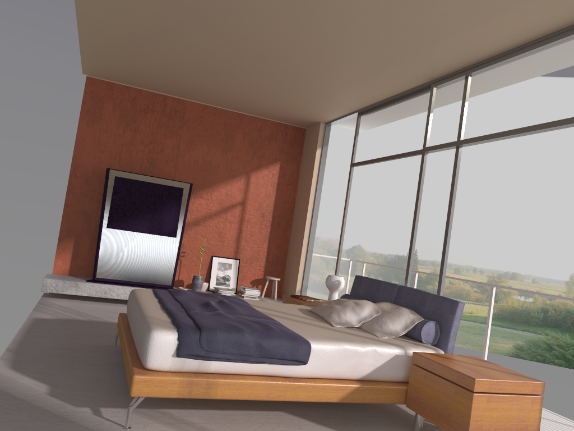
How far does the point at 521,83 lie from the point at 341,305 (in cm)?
2220

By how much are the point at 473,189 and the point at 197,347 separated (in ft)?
72.6

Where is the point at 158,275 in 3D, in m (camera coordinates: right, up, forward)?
(-1.83, -0.86, 7.07)

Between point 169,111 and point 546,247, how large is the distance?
64.7 ft

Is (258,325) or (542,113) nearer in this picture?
(258,325)

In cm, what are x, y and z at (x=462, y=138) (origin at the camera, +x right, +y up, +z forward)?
(173, 76, 489)

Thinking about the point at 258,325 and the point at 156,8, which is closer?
the point at 258,325

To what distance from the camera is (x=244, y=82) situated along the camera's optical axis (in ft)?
21.1

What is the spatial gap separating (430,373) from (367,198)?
21.6 meters

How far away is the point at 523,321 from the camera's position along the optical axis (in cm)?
2188

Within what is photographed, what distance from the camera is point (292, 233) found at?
822cm

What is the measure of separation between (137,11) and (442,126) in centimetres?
2115

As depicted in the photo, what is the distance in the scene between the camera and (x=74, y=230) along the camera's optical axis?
7125 millimetres

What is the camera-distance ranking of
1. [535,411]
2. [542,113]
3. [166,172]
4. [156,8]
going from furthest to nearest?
[542,113], [166,172], [156,8], [535,411]

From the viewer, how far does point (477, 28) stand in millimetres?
4074

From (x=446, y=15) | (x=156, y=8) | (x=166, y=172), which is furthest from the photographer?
(x=166, y=172)

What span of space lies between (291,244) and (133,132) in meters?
3.02

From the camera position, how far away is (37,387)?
331 centimetres

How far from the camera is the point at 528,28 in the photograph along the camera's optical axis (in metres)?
3.96

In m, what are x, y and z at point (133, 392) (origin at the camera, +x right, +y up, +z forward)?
(-0.89, -1.02, 2.88)

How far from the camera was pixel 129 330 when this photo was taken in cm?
403

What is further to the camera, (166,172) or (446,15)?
(166,172)

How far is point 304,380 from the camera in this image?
330 centimetres
